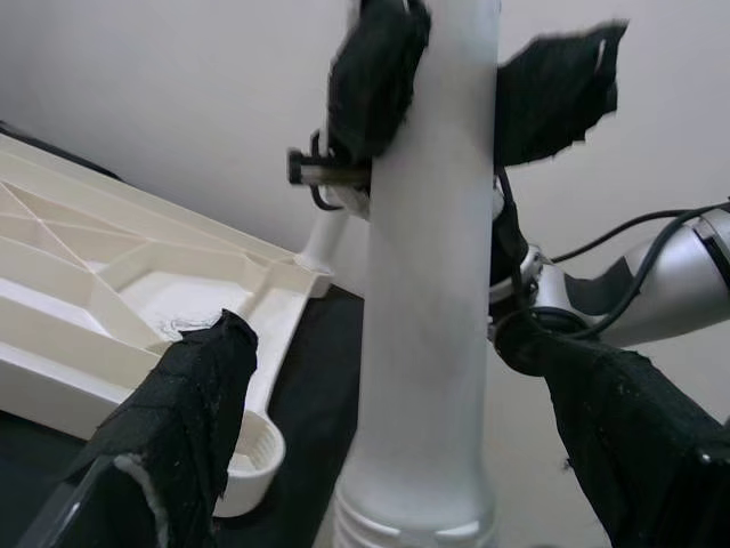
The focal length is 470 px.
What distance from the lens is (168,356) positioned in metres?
0.080

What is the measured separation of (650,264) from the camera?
29.0cm

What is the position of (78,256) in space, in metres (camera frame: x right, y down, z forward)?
(-0.270, -0.019, 0.423)

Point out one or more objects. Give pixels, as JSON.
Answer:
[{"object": "leg", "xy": [428, 287]}]

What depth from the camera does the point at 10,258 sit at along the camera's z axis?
14.05 inches

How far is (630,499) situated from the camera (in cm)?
7.3

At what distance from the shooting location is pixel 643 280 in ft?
0.954

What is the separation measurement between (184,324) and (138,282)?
7.4cm

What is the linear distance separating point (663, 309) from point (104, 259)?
1.545ft

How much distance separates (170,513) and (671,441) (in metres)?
0.072

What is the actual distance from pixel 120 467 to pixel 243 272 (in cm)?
49.6

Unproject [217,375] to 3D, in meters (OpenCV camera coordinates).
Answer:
(-0.027, 0.018, 0.081)

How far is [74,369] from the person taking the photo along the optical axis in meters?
0.278

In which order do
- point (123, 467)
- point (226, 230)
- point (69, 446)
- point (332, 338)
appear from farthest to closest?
1. point (226, 230)
2. point (332, 338)
3. point (69, 446)
4. point (123, 467)

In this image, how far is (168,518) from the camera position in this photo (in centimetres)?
6.4

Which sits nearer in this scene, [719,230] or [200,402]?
[200,402]

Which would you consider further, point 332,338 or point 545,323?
point 332,338

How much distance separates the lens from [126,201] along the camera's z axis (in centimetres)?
54.6
